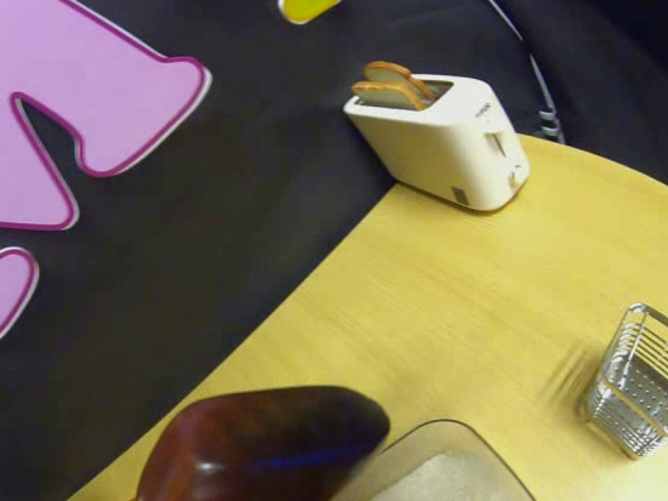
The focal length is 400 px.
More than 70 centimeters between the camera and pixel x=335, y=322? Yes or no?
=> No
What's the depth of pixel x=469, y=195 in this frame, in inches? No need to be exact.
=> Roughly 19 inches.
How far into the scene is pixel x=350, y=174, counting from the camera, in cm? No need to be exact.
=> I'd estimate 57 centimeters.
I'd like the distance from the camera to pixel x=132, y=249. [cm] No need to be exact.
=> 35 centimeters or so.
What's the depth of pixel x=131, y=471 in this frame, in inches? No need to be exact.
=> I'd say 18 inches.
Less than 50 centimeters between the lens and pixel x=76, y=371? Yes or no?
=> Yes
